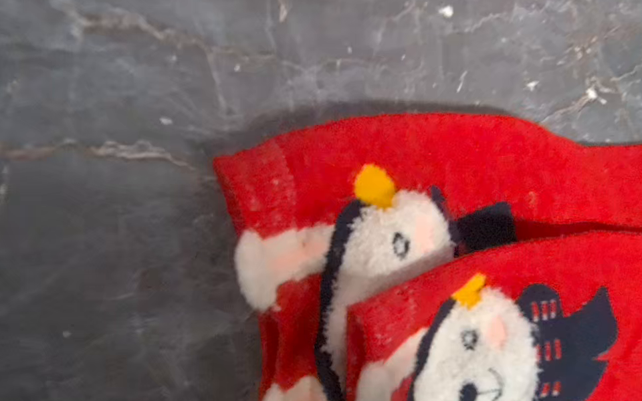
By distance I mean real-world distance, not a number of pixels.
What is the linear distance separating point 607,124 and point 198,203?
0.518 feet

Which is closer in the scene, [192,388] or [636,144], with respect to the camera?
[192,388]

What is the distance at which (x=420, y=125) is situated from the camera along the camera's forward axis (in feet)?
0.40

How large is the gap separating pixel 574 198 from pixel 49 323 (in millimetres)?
154

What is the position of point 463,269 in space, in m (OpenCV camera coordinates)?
(0.037, 0.016, 0.108)

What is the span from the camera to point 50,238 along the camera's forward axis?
0.10m

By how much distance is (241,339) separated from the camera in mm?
115

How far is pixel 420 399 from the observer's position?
3.86 inches

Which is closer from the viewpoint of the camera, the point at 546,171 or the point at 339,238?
the point at 339,238

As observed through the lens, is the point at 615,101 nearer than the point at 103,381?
No

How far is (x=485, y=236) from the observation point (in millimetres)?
130

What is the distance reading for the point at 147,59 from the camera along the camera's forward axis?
11.4 centimetres

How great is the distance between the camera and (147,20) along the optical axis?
11.5cm

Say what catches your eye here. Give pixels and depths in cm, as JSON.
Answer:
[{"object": "grey floor", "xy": [20, 211], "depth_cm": 10.3}]

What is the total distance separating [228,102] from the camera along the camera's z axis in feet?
0.39

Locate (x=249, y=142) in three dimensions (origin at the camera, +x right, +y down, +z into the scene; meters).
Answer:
(-0.017, -0.013, 0.120)

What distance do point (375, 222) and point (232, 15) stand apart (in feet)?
0.20

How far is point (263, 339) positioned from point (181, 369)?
0.84 inches
